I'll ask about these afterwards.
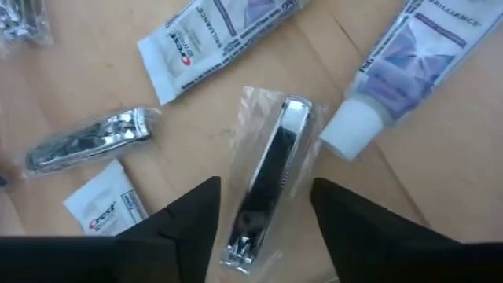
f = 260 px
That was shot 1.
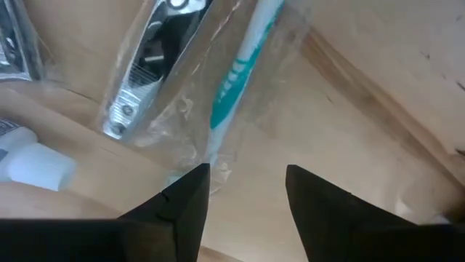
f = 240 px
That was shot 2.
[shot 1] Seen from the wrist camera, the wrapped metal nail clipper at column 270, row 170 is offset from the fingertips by 0.002 m left.
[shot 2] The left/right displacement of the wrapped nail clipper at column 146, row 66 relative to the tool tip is 0.043 m left.
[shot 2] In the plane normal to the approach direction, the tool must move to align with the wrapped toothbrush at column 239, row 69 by 0.007 m left and 0.046 m up.
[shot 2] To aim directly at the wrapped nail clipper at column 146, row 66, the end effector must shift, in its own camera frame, up.
